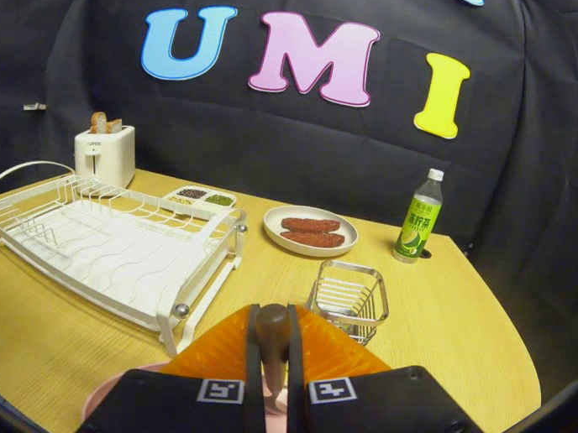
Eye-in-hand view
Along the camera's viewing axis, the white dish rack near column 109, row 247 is 368mm out.
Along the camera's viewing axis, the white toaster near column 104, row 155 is 472mm out.
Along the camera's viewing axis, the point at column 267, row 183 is 757mm out.
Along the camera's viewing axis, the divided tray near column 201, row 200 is 587mm out.
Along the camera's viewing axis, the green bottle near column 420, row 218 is 477mm out.
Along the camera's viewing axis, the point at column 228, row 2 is 543mm out.
